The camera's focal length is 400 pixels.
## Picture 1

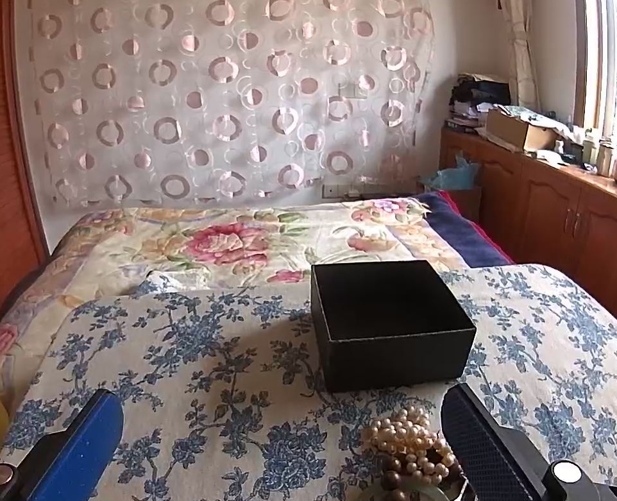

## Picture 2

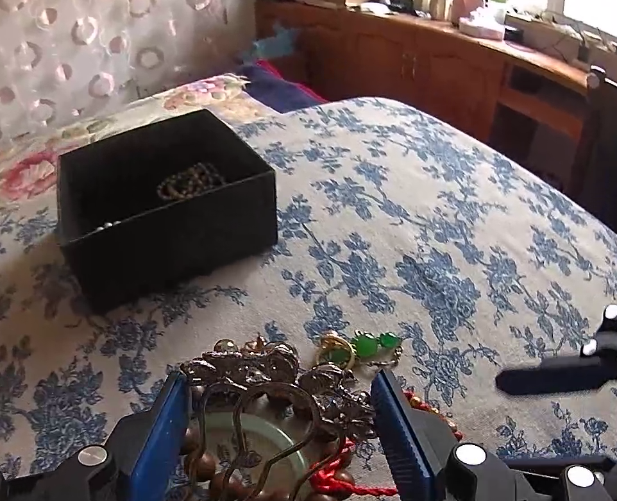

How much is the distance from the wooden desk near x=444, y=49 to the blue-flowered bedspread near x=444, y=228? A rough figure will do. It's about 1.3 m.
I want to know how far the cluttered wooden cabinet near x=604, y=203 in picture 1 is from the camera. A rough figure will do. The depth is 1.2 m.
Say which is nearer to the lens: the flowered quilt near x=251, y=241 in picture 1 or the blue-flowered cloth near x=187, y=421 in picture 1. The blue-flowered cloth is closer.
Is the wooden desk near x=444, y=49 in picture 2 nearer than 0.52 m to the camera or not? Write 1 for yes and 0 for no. 0
